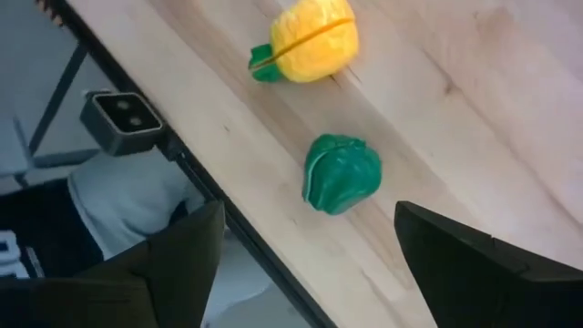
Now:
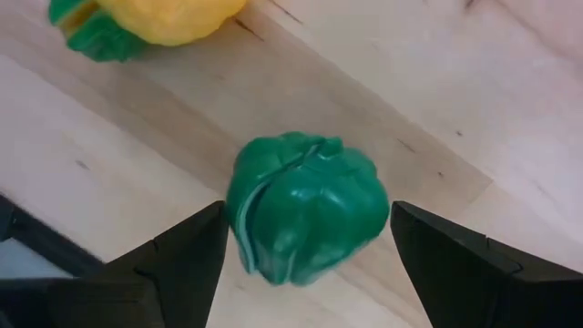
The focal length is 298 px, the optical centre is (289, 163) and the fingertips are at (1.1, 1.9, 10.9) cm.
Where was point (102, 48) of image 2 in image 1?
[263, 76]
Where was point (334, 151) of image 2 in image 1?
[361, 146]
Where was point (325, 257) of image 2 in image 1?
[345, 193]
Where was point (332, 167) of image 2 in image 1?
[359, 153]
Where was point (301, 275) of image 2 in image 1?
[332, 204]
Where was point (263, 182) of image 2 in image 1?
[325, 152]
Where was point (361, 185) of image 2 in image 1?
[369, 164]
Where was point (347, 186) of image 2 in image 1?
[363, 163]
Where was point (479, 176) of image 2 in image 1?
[438, 180]
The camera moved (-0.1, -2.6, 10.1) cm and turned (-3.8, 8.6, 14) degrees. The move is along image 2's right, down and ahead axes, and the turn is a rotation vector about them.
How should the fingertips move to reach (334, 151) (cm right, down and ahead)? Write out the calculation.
Match in image 1: (361, 146)
Lens distortion: small
Without the rotation = (361, 146) rotated by (3.8, -8.6, -14) degrees = (307, 116)
Shift in y = 116 - 151 = -35 px
Pixels from centre = 116 - 163 = -47 px
Depth = (focal length × move down - pixels from centre × move ahead) / shift = (298 × (-2.6) - (-47) × 10.1) / (-35) = (-774.8 - (-474.7)) / (-35) = -300.1 / (-35) = 8.6 cm
Right of the camera = (x - centre x) × depth / focal length = (334 - 289) × 8.6 / 298 = 1.3 cm
Down from the camera = (y - centre y) × depth / focal length = (151 - 163) × 8.6 / 298 = -0.3 cm
From the fingertips = (right, down, depth) - fingertips = (1.3, -0.3, 8.6) - (1.1, 1.9, 10.9) = (0.2, -2.2, -2.3) cm
Between the fingers? no
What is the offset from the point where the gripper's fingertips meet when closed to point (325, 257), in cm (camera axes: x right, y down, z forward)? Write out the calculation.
Match in image 1: (345, 193)
Lens distortion: small
Without the rotation = (345, 193) rotated by (3.8, -8.6, -14) degrees = (303, 164)
Shift in y = 164 - 257 = -93 px
Pixels from centre = 164 - 163 = 1 px
Depth = (focal length × move down - pixels from centre × move ahead) / shift = (298 × (-2.6) - 1 × 10.1) / (-93) = (-774.8 - 10.1) / (-93) = -784.9 / (-93) = 8.4 cm
Right of the camera = (x - centre x) × depth / focal length = (325 - 289) × 8.4 / 298 = 1.0 cm
Down from the camera = (y - centre y) × depth / focal length = (257 - 163) × 8.4 / 298 = 2.6 cm
From the fingertips = (right, down, depth) - fingertips = (1.0, 2.6, 8.4) - (1.1, 1.9, 10.9) = (-0.1, 0.7, -2.5) cm
Between the fingers? maybe
